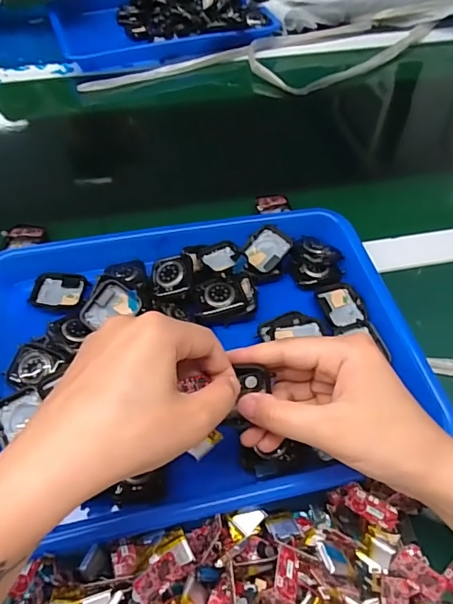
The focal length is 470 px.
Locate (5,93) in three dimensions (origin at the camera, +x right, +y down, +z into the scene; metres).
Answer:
(-0.413, -0.389, 0.877)

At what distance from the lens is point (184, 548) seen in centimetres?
28.1

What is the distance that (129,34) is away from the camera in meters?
0.737

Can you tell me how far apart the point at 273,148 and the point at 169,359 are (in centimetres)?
203.4

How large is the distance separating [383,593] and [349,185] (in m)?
2.037

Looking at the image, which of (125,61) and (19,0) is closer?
(125,61)

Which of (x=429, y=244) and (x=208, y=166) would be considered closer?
(x=429, y=244)

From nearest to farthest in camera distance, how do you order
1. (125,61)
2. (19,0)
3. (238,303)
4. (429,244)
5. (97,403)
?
(97,403) → (238,303) → (429,244) → (125,61) → (19,0)

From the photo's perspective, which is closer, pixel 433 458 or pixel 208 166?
pixel 433 458

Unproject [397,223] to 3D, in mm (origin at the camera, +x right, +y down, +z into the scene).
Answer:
(717, -331, 1968)

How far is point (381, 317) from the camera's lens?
376 mm

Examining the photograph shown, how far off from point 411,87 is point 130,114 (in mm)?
958

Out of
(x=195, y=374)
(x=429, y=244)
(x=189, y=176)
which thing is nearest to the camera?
(x=195, y=374)

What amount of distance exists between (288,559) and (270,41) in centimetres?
70.1

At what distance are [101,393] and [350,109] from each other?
1.983m

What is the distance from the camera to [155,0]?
29.75 inches

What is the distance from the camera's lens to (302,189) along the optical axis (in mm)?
2221

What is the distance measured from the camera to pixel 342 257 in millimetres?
423

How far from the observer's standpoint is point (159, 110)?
5.658 ft

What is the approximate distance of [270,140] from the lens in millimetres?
2091

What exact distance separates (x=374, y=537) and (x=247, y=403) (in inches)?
4.62

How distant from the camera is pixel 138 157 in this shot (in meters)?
1.759

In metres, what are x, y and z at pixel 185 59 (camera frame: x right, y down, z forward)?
(-0.060, -0.356, 0.690)
